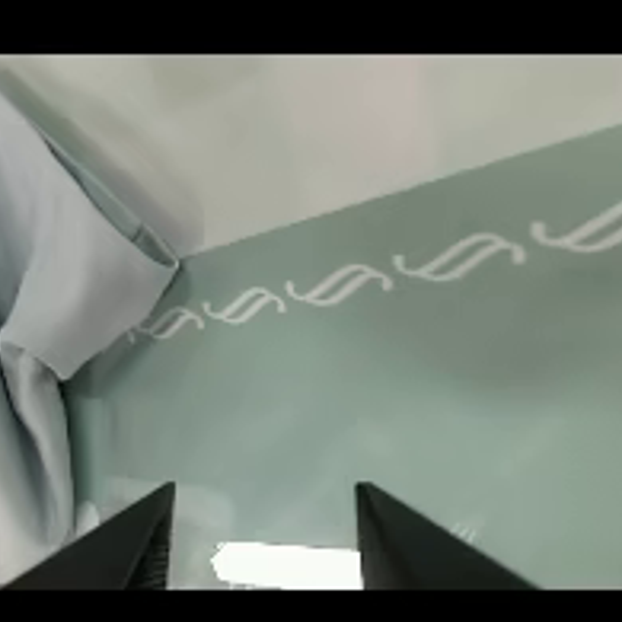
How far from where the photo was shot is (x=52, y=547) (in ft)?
1.03

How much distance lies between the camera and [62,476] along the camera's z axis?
0.31 m

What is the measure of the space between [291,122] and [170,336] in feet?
0.30

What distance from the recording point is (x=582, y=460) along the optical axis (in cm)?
18.2

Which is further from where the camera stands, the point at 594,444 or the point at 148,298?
the point at 148,298

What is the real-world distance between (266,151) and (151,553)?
11.3cm

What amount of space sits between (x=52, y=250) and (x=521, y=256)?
0.18 metres

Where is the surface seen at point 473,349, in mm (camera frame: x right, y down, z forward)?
(41, 10, 190)

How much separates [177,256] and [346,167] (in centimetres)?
7.2

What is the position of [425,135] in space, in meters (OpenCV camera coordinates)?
(0.027, -0.042, 0.182)

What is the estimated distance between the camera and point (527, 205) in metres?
0.17

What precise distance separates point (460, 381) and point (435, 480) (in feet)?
0.11

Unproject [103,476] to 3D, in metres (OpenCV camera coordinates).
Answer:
(-0.089, 0.071, 0.304)

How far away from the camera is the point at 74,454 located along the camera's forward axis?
12.37 inches

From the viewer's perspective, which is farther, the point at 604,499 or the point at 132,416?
the point at 132,416

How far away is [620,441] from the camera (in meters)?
0.17

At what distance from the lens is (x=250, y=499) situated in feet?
0.84

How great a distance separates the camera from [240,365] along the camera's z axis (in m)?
0.24

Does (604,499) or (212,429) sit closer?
(604,499)

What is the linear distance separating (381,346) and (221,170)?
0.07m

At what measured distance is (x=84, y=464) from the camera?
311 mm
